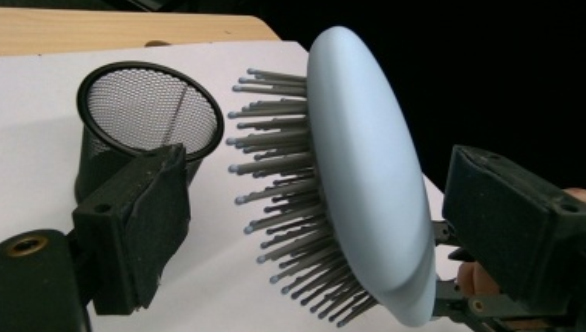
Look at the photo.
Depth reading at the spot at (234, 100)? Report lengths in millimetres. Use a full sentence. The z-distance from the camera to the spot at (234, 100) is 417 millimetres.
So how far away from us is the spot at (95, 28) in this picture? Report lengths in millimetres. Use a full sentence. The distance from the camera to the spot at (95, 28) is 407 millimetres.
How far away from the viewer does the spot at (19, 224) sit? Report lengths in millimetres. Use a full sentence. Measured from the camera, the spot at (19, 224) is 229 millimetres away.
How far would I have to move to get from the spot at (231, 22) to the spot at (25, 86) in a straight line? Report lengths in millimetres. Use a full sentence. Between the spot at (231, 22) and the spot at (25, 86), the distance is 355 millimetres.
